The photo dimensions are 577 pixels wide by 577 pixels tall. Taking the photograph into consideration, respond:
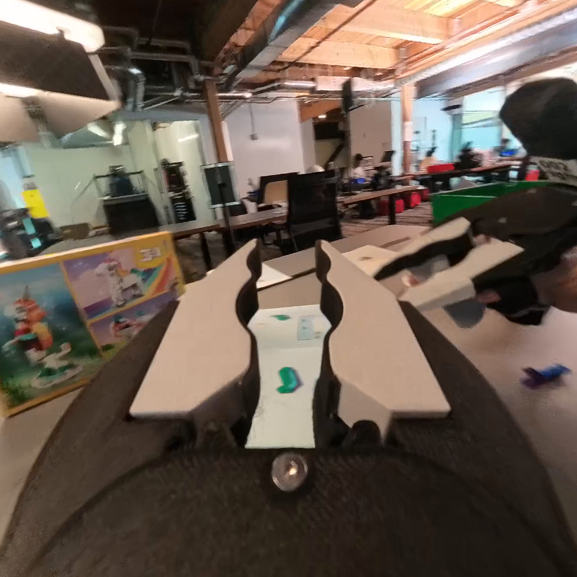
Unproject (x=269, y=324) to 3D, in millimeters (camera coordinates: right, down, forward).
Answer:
(-23, 43, 378)

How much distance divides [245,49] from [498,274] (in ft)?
16.92

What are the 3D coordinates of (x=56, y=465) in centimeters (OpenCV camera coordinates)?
(-4.3, 3.2, 5.7)

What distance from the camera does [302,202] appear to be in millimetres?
2218

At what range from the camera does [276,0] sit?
11.667 feet

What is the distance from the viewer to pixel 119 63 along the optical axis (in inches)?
147.32

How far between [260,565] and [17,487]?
280 mm

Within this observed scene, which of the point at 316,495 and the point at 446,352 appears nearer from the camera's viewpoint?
the point at 316,495

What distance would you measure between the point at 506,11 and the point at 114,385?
23.609 feet

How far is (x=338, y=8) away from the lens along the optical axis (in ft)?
12.83

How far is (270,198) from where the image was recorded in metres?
2.80

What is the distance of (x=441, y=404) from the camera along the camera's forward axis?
0.217 feet

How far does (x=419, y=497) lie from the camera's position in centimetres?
4.9

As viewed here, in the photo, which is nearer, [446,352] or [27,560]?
[27,560]

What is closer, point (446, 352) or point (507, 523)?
point (507, 523)

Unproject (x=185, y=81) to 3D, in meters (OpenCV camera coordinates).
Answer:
(-1.698, -3.473, 4.682)

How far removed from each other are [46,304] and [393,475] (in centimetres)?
34.9

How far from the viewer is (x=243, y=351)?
0.08 meters

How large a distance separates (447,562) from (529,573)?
1.1cm

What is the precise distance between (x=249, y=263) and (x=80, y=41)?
483 millimetres

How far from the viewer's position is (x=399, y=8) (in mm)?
4604
